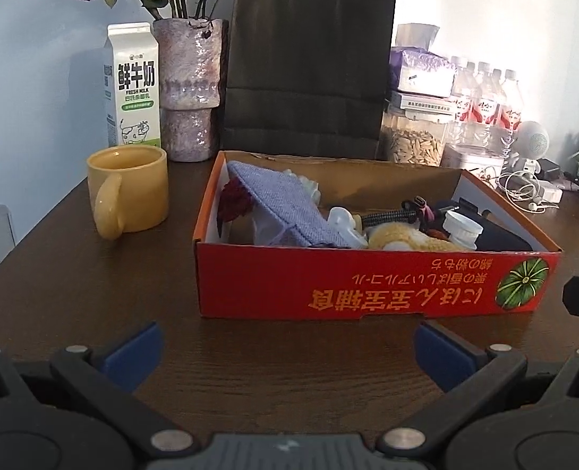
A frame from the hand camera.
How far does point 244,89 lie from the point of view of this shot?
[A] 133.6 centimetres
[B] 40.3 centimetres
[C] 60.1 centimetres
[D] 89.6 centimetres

C

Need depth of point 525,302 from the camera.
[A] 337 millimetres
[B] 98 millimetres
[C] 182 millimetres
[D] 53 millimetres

A

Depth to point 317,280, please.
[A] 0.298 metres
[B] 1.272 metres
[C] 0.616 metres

A

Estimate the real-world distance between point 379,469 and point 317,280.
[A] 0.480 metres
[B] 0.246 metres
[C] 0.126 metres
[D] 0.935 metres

B

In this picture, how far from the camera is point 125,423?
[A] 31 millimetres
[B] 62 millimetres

B

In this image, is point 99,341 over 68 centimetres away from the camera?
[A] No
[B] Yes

A

